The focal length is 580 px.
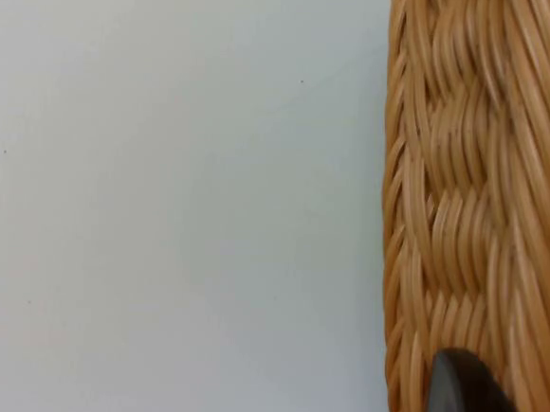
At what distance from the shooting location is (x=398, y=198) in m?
0.163

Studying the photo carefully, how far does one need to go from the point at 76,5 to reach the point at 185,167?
0.092m

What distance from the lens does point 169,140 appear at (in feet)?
0.967

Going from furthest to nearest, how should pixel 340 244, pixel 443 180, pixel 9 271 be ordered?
pixel 340 244
pixel 9 271
pixel 443 180

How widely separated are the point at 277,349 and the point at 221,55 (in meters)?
0.159

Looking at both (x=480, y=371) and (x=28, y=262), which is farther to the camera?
(x=28, y=262)

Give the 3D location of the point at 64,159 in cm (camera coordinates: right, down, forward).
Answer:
(-9.7, -2.1, 27.1)

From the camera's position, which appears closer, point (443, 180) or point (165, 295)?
point (443, 180)

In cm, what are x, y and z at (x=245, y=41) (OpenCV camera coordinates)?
(-1.6, -9.0, 32.2)

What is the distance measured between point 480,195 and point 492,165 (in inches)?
0.43

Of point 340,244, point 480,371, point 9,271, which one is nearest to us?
point 480,371

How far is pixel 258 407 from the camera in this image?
0.296 meters

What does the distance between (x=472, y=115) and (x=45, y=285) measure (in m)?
0.201

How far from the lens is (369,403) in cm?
32.5

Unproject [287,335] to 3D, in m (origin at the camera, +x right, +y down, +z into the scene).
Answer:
(0.007, 0.069, 0.309)

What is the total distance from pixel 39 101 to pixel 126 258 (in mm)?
81

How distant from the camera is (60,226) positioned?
0.266m

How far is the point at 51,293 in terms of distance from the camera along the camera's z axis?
261mm

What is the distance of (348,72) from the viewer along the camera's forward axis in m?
0.350

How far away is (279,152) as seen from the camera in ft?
1.055

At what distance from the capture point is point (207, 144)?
11.95 inches

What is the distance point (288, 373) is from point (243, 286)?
53 millimetres

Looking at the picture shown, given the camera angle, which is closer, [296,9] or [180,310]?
[180,310]
